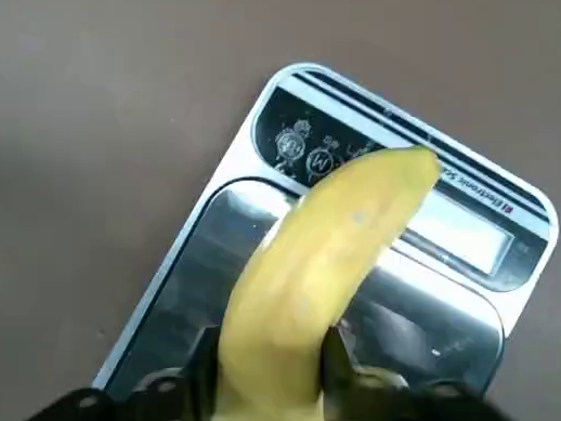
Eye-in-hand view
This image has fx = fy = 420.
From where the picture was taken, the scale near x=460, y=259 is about eighteen centimetres away.
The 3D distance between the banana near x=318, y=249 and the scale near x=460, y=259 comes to eight centimetres.
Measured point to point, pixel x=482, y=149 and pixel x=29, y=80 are twenty-two centimetres apart.
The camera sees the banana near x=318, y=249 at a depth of fourteen centimetres.
